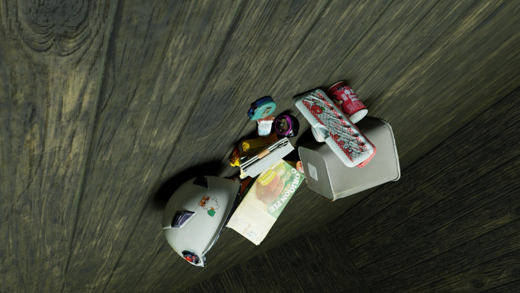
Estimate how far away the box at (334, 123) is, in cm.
85.1
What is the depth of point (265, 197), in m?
1.029
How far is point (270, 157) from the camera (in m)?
0.881
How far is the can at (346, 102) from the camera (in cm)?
89.9
